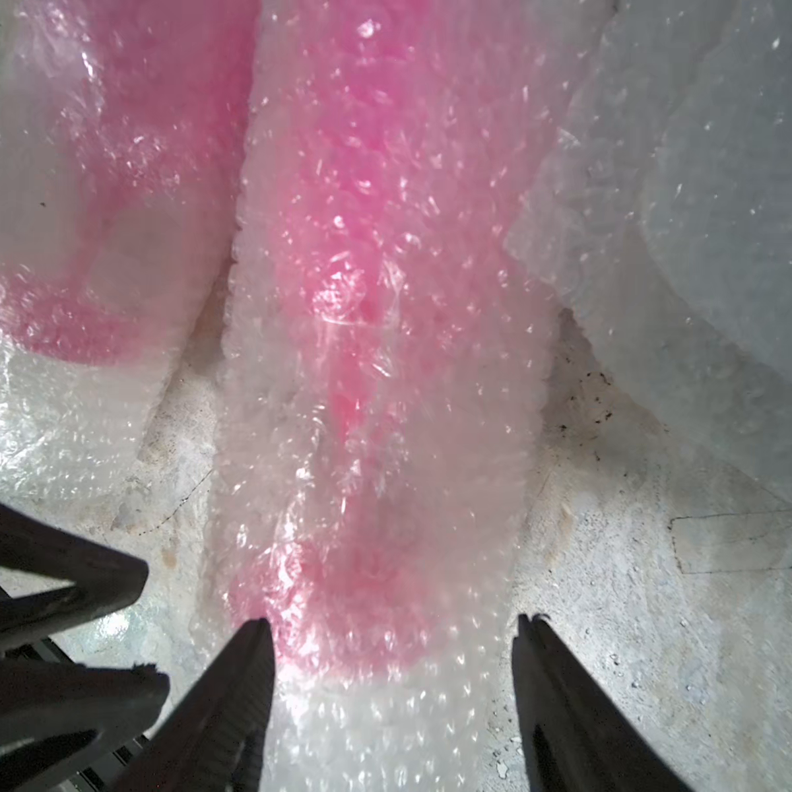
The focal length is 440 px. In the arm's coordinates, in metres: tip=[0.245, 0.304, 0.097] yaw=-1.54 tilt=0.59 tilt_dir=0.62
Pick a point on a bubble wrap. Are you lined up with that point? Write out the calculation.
Bubble wrap: at (13, 375)
Going straight down, the gripper lands at: (459, 531)
Error right in the image ~ -0.167 m
Error up in the image ~ 0.057 m
Image right, in the arm's axes = (cos(yaw), sin(yaw)) = (cos(-1.54), sin(-1.54)) = (0.031, -1.000)
Image up, in the arm's axes = (-sin(yaw), cos(yaw)) = (1.000, 0.031)
Move = error right * image right + error up * image up = -0.167 * (0.031, -1.000) + 0.057 * (1.000, 0.031) = (0.052, 0.169) m
Target = tip + move = (0.245, 0.304) + (0.052, 0.169) = (0.297, 0.473) m
Length of the move = sqrt(0.052**2 + 0.169**2) = 0.177 m
Lined up (within 0.02 m)? 0.177 >= 0.02, so no
